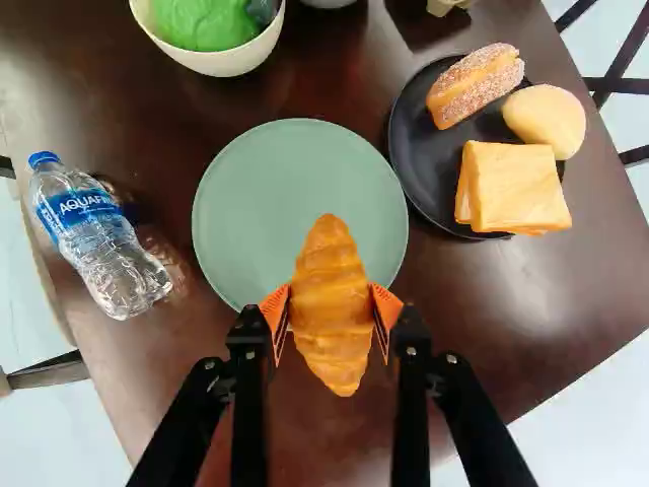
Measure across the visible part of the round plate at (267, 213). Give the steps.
Physical size ≈ 25.3 cm
Endpoints: (192, 226), (402, 192)
Apparent size = √((402 − 192)² + (226 − 192)²) = 213 px
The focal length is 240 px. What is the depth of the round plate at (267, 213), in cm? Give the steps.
Distance = focal length × physical size / apparent size = 240 × 25.3 / 213 = 28.5 cm
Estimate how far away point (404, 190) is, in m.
0.306
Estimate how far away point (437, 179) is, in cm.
32.5
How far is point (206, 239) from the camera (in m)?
0.280
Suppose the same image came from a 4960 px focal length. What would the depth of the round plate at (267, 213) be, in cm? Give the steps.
Distance = focal length × physical size / apparent size = 4960 × 25.3 / 213 = 589.1 cm
